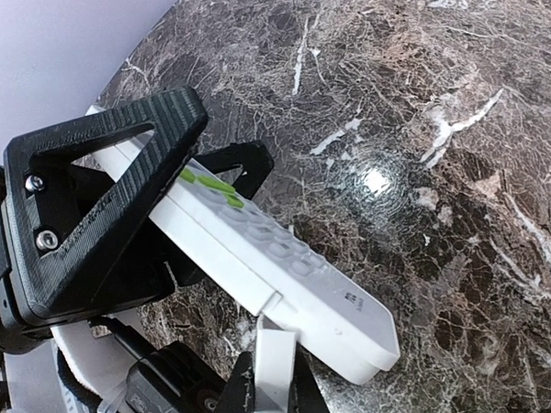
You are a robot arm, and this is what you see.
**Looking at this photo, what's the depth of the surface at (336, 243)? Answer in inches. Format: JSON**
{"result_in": 6.9}

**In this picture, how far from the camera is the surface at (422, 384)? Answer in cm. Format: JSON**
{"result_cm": 12.8}

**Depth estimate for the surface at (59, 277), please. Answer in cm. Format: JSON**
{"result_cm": 7.5}

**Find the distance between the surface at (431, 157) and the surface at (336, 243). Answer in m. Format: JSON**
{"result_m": 0.073}

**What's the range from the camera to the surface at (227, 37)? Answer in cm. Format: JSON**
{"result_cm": 29.9}

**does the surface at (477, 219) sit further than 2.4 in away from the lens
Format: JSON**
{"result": true}

